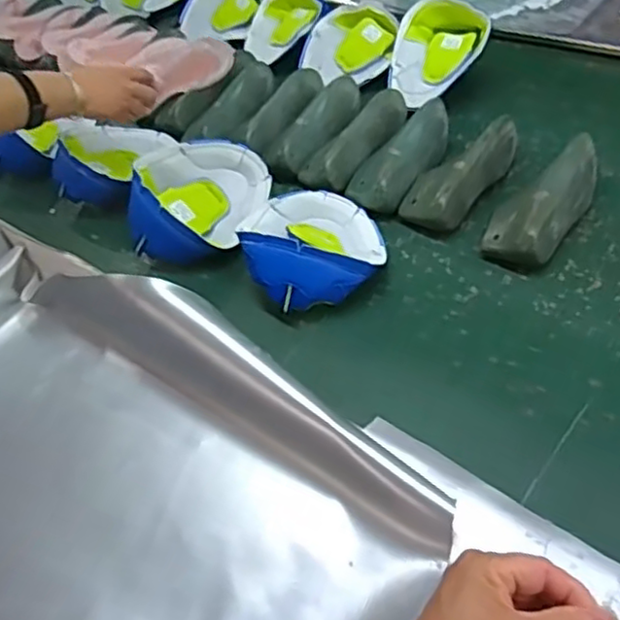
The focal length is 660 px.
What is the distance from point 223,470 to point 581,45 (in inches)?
37.54

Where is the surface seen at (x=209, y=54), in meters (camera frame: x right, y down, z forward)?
(-0.170, -0.431, 1.133)

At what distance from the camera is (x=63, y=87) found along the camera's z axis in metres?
0.927

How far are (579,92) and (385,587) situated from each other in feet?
2.829

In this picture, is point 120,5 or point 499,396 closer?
point 499,396

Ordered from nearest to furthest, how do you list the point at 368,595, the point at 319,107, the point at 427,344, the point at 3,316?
the point at 368,595, the point at 427,344, the point at 3,316, the point at 319,107

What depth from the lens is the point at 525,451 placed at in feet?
2.132

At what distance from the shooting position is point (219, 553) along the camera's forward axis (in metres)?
0.593

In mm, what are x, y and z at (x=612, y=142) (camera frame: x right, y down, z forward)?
(438, -242, 950)

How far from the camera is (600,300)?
2.501 ft

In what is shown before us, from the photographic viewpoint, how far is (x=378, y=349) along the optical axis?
775 millimetres

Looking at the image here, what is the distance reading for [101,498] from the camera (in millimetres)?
667

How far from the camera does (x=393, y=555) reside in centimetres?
56.4

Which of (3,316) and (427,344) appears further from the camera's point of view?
(3,316)

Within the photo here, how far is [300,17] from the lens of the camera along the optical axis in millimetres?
1298

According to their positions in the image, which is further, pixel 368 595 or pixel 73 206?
pixel 73 206

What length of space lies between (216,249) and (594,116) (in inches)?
24.11

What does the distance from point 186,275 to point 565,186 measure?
51.0 centimetres

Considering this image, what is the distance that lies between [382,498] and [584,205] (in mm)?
495

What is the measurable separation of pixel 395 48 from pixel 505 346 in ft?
2.149

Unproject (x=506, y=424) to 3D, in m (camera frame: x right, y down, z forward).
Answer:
(0.204, 0.118, 0.676)

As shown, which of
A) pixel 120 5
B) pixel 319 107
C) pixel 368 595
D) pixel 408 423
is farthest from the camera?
pixel 120 5

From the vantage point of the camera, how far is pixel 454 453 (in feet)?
2.157
